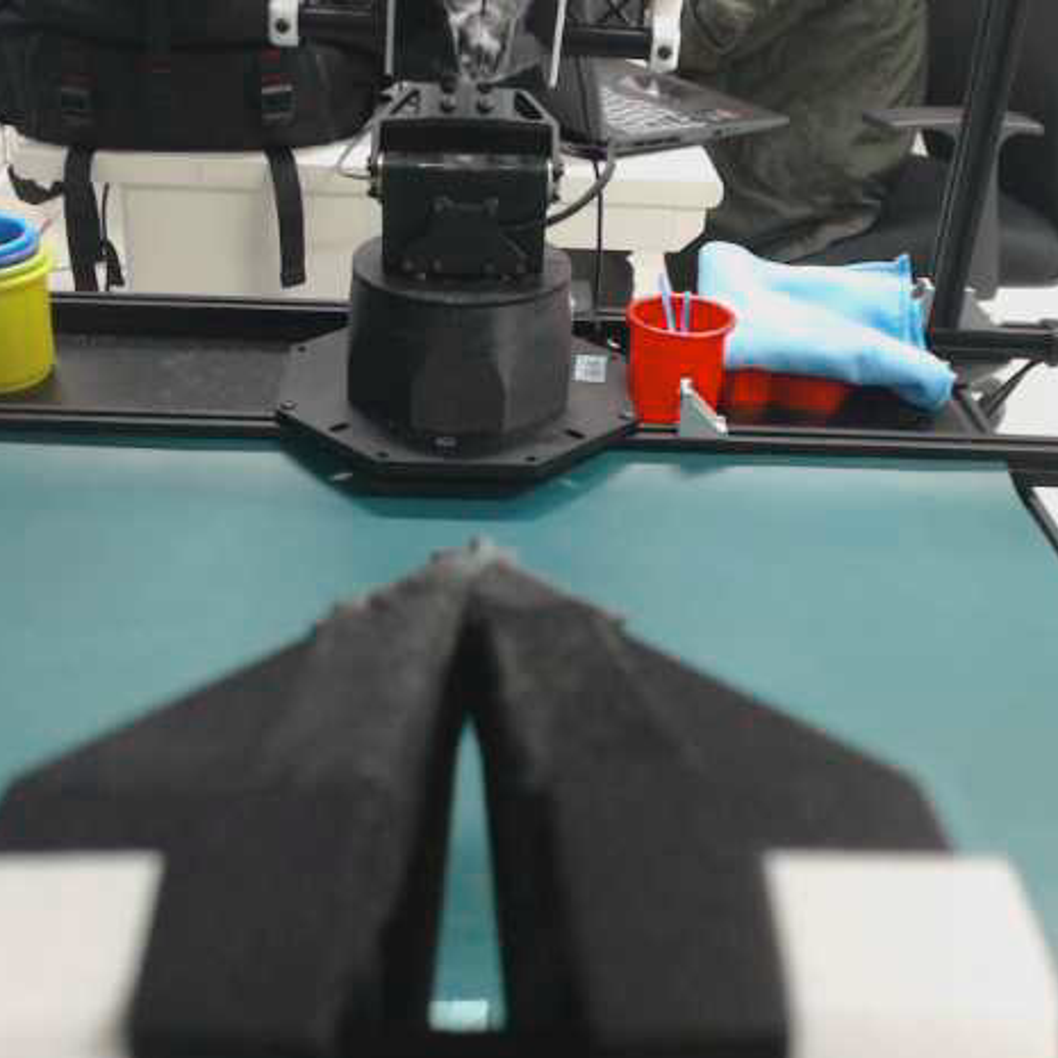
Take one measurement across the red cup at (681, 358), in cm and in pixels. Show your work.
True span ≈ 5.5 cm
Edge pixels: (629, 358), (724, 358)
Span in the image = 724 - 629 = 95 px
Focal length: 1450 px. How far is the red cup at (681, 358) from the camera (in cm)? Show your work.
Distance = focal length · true span / span in the image = 1450 · 5.5 / 95 = 83.9 cm
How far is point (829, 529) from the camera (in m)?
0.751
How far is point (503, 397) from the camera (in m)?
0.769
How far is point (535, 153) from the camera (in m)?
0.725
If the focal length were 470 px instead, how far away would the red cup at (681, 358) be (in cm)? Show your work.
Distance = focal length · true span / span in the image = 470 · 5.5 / 95 = 27.2 cm
